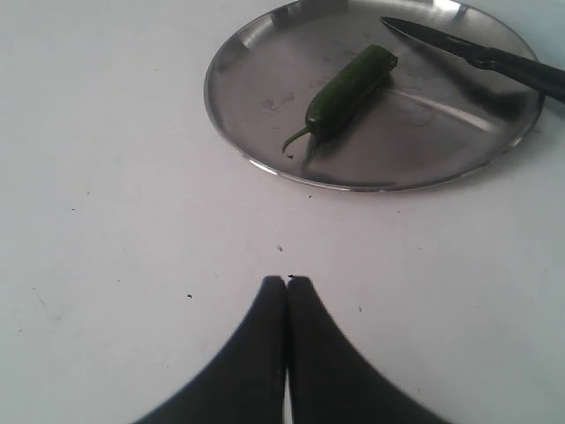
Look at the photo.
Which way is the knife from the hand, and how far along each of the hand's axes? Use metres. Right: 0.179 m; up: 0.039 m; forward: 0.209 m.
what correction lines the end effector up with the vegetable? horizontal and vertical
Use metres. Right: 0.037 m; up: 0.019 m.
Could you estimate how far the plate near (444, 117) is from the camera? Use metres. 0.330 m.
